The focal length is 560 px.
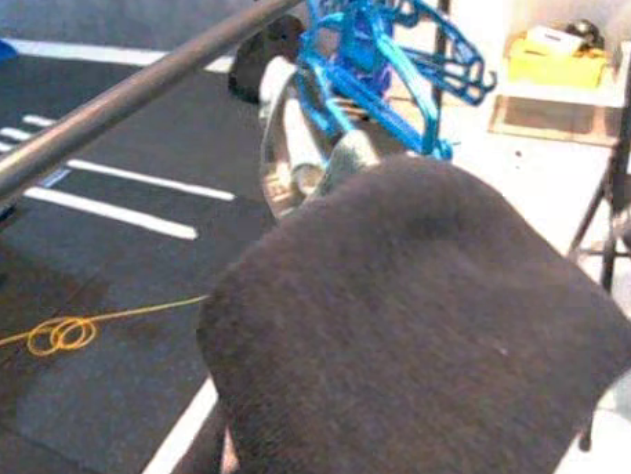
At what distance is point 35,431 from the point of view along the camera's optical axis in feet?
3.57

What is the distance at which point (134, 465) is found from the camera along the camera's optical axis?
1.02 meters

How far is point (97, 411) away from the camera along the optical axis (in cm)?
112.0

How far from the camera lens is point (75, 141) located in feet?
0.75

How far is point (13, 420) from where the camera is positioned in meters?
1.11

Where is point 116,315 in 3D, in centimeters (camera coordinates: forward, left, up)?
(132.8, 47.7, -18.8)

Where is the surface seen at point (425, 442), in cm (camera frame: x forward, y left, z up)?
(8.0, -1.5, -2.9)

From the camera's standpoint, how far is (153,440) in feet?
3.49

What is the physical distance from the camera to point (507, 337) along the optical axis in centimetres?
9.3

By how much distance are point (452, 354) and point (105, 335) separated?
1314mm

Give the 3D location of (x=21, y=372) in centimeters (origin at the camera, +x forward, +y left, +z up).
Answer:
(120.6, 64.7, -29.8)

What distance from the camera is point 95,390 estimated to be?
1.16 meters

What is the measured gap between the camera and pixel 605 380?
9.9cm

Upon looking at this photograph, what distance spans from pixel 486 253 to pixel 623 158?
1.18m
